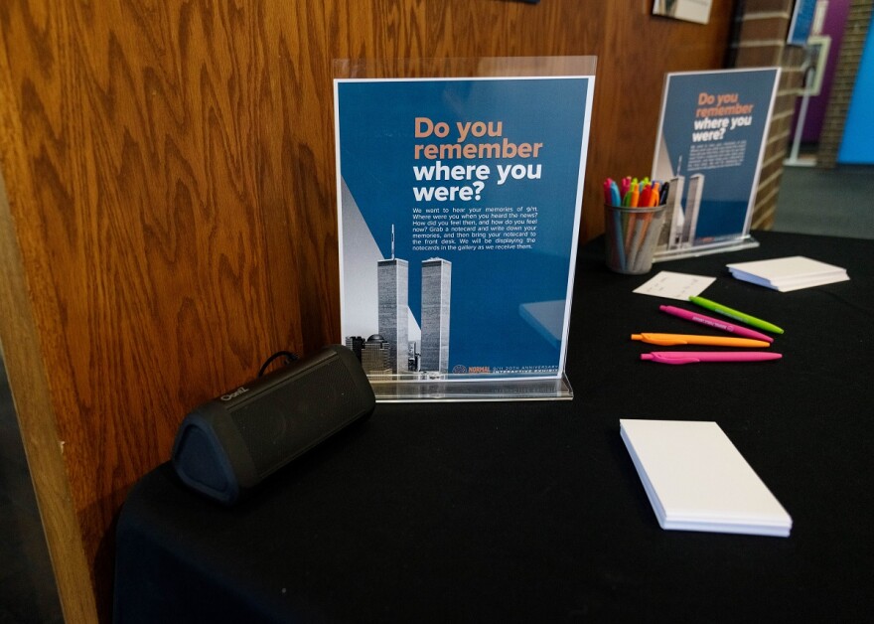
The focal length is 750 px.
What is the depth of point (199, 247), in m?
0.626
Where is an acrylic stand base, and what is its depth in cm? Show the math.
Location: (472, 389)
Edges: (374, 390), (571, 389)
Apparent size = √((571 - 374)² + (390 - 389)²) = 197 px
Real size ≈ 18.1 cm
Depth = focal length × real size / apparent size = 750 × 18.1 / 197 = 68.9 cm
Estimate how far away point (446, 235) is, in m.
0.671
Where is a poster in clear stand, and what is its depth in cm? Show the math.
Location: (460, 233)
Edges: (457, 399), (463, 78)
Apparent size = √((463 - 457)² + (399 - 78)²) = 321 px
Real size ≈ 28.6 cm
Depth = focal length × real size / apparent size = 750 × 28.6 / 321 = 66.8 cm
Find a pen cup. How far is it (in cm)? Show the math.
Location: (632, 237)
Edges: (624, 272), (638, 208)
Apparent size = √((638 - 624)² + (272 - 208)²) = 66 px
Real size ≈ 9.1 cm
Depth = focal length × real size / apparent size = 750 × 9.1 / 66 = 103.4 cm
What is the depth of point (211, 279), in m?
0.640
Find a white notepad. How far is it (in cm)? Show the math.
Location: (700, 479)
Edges: (619, 421), (788, 535)
Apparent size = √((788 - 619)² + (535 - 421)²) = 204 px
Real size ≈ 15.1 cm
Depth = focal length × real size / apparent size = 750 × 15.1 / 204 = 55.5 cm
